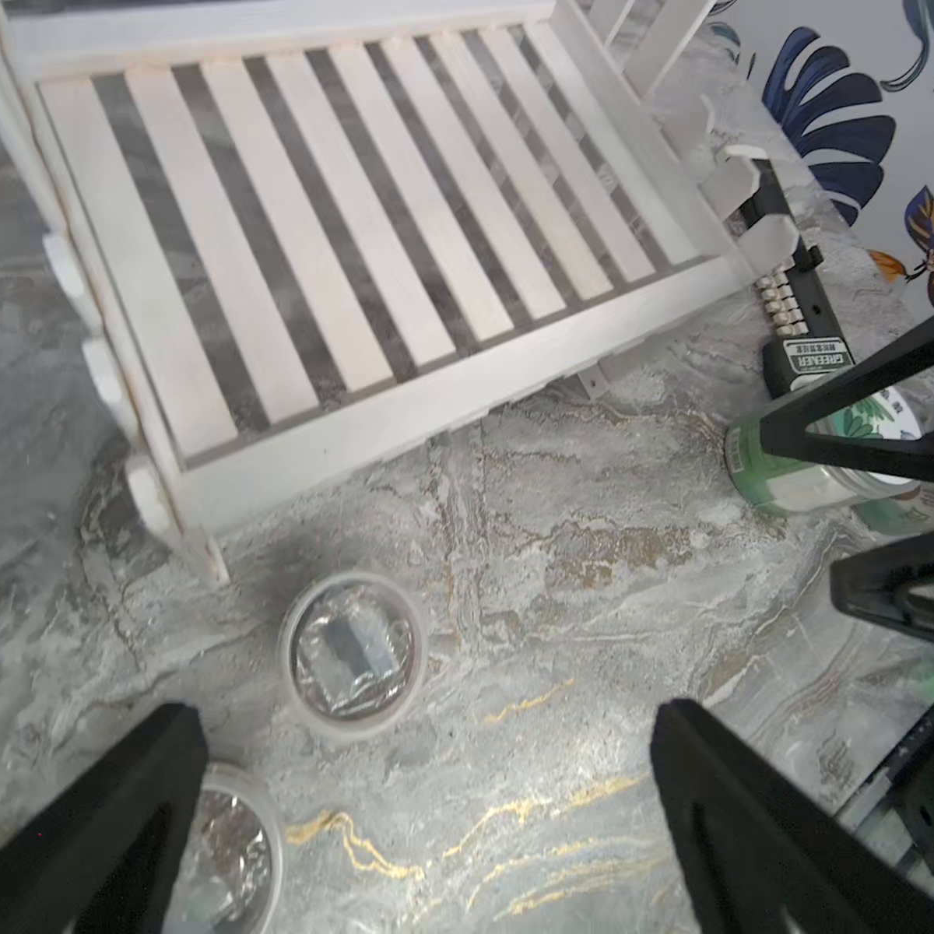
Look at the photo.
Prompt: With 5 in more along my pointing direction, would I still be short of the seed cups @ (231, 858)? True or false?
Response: False.

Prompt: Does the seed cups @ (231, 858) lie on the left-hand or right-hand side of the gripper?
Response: left

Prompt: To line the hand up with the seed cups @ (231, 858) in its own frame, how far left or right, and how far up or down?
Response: 3.1 in to the left and 5.7 in down.

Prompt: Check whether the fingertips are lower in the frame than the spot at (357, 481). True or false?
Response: True.

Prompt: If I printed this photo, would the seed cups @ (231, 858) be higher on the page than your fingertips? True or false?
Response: False.

